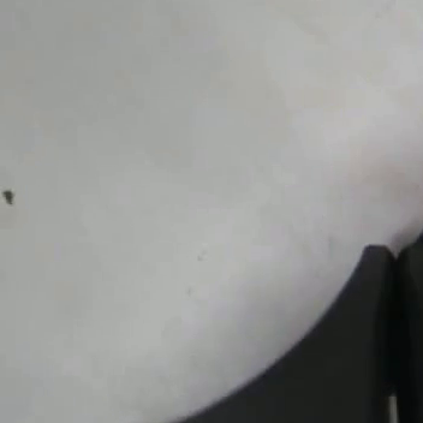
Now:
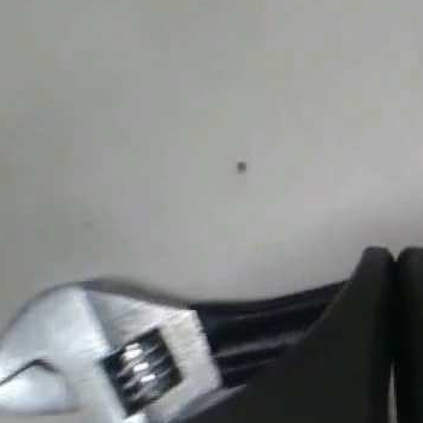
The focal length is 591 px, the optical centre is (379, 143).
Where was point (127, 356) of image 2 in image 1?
out of view
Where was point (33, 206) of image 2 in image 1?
out of view
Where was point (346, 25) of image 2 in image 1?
out of view
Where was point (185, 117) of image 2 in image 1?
out of view
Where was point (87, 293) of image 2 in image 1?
out of view
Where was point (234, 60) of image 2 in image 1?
out of view
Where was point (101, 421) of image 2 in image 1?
out of view
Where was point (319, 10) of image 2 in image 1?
out of view
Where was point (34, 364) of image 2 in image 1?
out of view
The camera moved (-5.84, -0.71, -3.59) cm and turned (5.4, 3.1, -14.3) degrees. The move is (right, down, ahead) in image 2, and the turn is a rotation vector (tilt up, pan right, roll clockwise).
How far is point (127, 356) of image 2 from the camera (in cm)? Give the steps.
Match in image 1: out of view, so can't triangulate
Depth by eye ≈ 17.2 cm
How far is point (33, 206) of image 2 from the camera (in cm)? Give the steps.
Match in image 1: out of view, so can't triangulate
Depth by eye ≈ 18.4 cm
